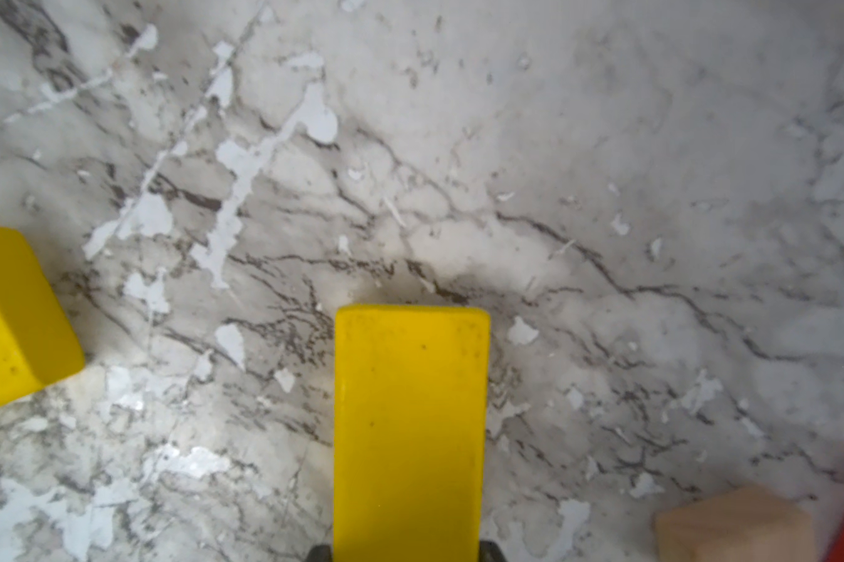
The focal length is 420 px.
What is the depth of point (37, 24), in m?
0.08
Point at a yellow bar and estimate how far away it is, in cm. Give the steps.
Position in the image: (411, 354)
Edges: (334, 507), (479, 510)
Size in the image = sqrt((479 - 334)**2 + (510 - 507)**2) = 145 px
Actual size ~ 2.8 cm
Depth = focal length * actual size / size in the image = 420 * 2.8 / 145 = 8.1 cm
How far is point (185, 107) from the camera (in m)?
0.09
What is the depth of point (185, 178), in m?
0.09
